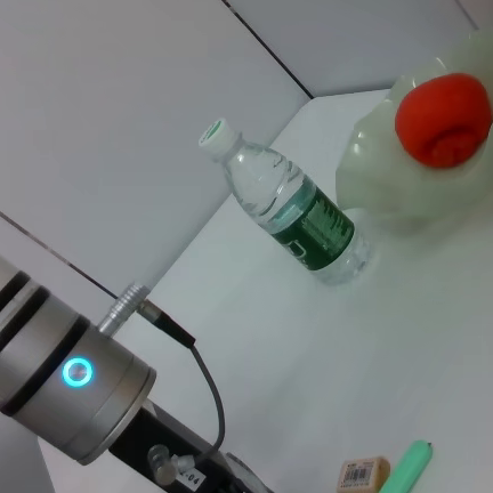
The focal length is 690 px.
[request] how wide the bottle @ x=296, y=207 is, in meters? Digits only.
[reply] 0.059
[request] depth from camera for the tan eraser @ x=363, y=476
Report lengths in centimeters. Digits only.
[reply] 43.7
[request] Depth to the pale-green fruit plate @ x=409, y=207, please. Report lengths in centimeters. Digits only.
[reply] 57.7
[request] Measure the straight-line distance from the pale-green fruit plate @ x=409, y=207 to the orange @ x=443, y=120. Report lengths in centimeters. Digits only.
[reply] 8.7
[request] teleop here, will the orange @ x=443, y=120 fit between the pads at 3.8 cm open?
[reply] no
